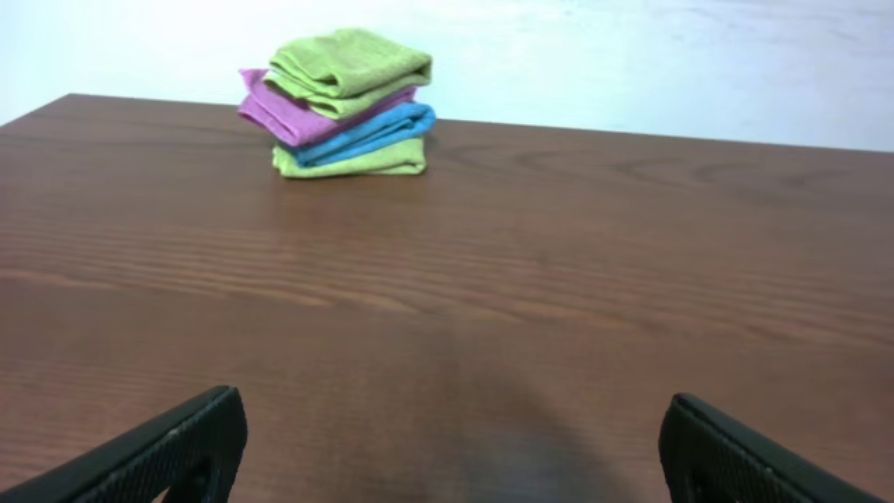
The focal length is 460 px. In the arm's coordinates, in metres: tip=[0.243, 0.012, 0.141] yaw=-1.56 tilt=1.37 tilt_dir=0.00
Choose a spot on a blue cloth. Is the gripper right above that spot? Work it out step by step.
Blue cloth: at (405, 120)
Spot straight below the gripper: below the image
Gap right in the image ≈ -0.043 m
Gap up in the image ≈ 0.404 m
Image right, in the arm's axes = (cos(yaw), sin(yaw)) = (cos(-1.56), sin(-1.56)) = (0.011, -1.000)
Image up, in the arm's axes = (-sin(yaw), cos(yaw)) = (1.000, 0.011)
Move = gap right × image right + gap up × image up = -0.043 × (0.011, -1.000) + 0.404 × (1.000, 0.011) = (0.404, 0.047) m
New position = tip + move = (0.243, 0.012) + (0.404, 0.047) = (0.647, 0.059) m
Length of the move = √(0.404² + 0.047²) = 0.407 m
Lined up (within 0.02 m)? 0.407 ≥ 0.02, so no
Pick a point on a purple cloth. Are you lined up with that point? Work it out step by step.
Purple cloth: at (281, 113)
Spot straight below the gripper: below the image
Gap right in the image ≈ -0.154 m
Gap up in the image ≈ 0.357 m
Image right, in the arm's axes = (cos(yaw), sin(yaw)) = (cos(-1.56), sin(-1.56)) = (0.011, -1.000)
Image up, in the arm's axes = (-sin(yaw), cos(yaw)) = (1.000, 0.011)
Move = gap right × image right + gap up × image up = -0.154 × (0.011, -1.000) + 0.357 × (1.000, 0.011) = (0.355, 0.158) m
New position = tip + move = (0.243, 0.012) + (0.355, 0.158) = (0.598, 0.170) m
Length of the move = √(0.355² + 0.158²) = 0.389 m
Lined up (within 0.02 m)? 0.389 ≥ 0.02, so no
